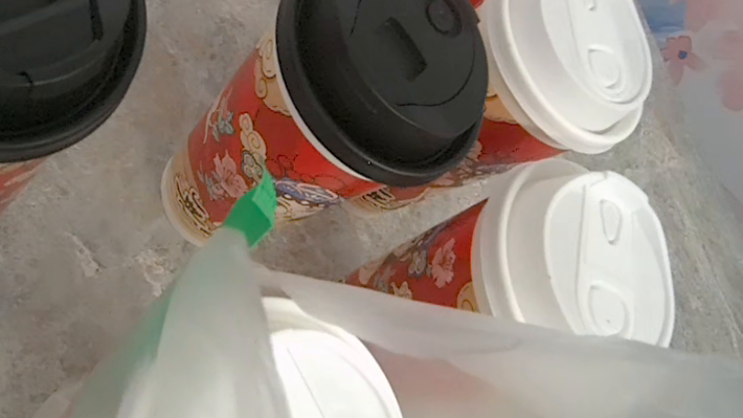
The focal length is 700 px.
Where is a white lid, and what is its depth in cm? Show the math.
Location: (572, 242)
Opposite edges: (476, 233), (669, 260)
Apparent size = √((669 - 476)² + (260 - 233)²) = 195 px
Actual size ≈ 7.4 cm
Depth = focal length · actual size / apparent size = 700 · 7.4 / 195 = 26.6 cm
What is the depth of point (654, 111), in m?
0.628
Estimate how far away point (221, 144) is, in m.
0.304
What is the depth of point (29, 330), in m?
0.329
